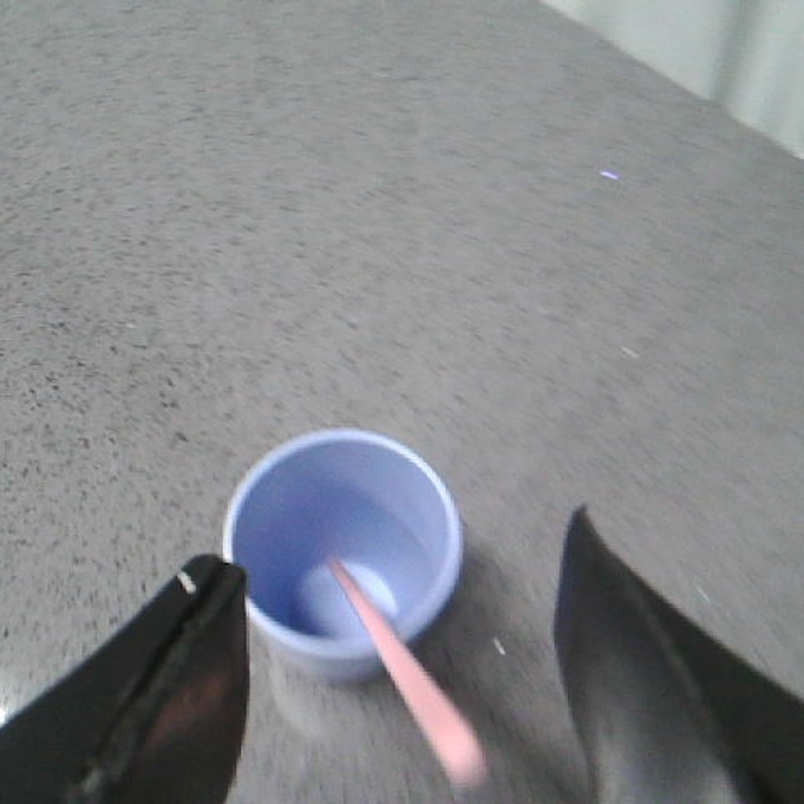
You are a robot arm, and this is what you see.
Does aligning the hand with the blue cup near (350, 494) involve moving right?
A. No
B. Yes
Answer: A
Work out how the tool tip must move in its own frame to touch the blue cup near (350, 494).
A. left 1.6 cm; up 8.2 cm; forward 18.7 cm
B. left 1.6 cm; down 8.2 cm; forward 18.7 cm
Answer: B
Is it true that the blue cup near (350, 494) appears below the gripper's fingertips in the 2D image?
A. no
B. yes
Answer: A
